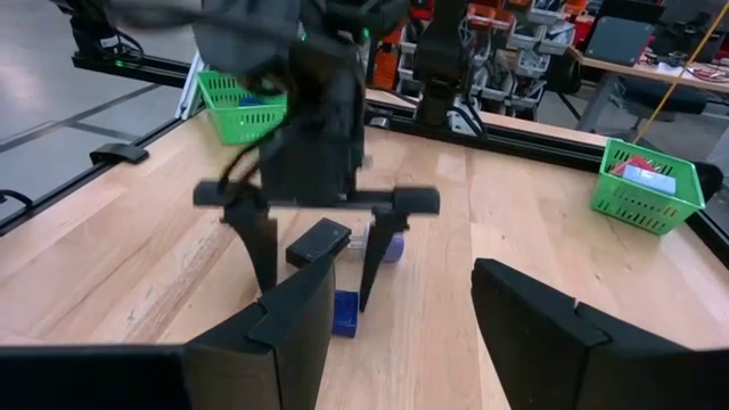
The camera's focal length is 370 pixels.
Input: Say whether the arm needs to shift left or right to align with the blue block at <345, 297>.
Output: left
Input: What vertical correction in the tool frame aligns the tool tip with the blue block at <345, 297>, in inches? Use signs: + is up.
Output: -4.5
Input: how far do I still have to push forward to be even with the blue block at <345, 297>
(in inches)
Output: 6.1
